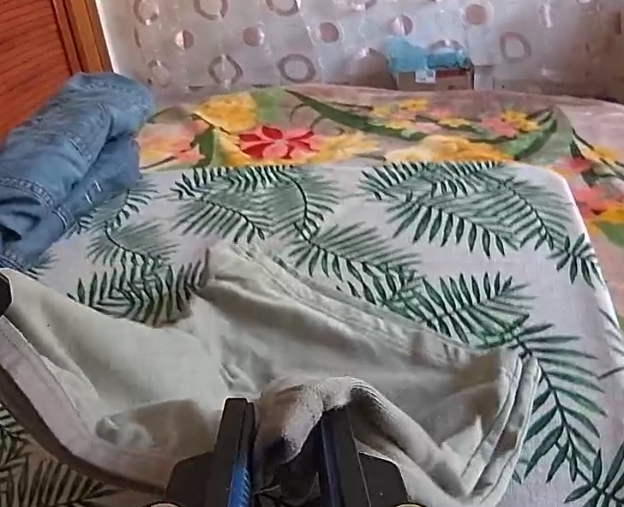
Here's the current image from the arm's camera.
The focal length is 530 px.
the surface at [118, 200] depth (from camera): 0.57 meters
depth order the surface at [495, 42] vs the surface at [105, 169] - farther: the surface at [495, 42]
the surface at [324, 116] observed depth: 1.43 meters
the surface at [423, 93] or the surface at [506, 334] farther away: the surface at [423, 93]
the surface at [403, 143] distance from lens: 1.24 meters
